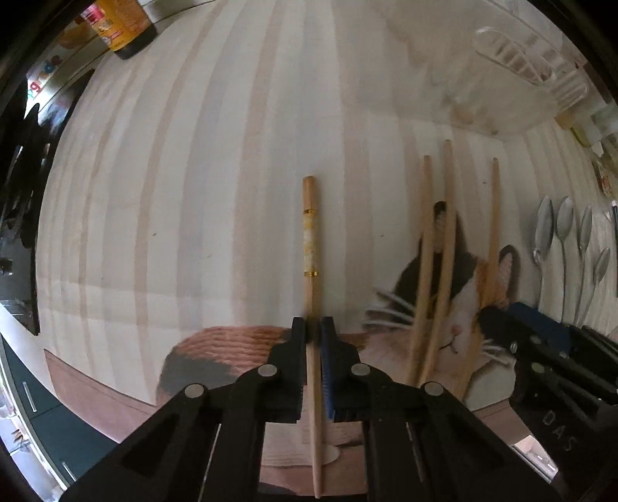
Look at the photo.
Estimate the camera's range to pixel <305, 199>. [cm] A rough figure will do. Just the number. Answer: 14
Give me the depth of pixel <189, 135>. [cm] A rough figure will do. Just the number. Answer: 14
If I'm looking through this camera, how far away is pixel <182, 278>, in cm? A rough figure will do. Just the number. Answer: 13
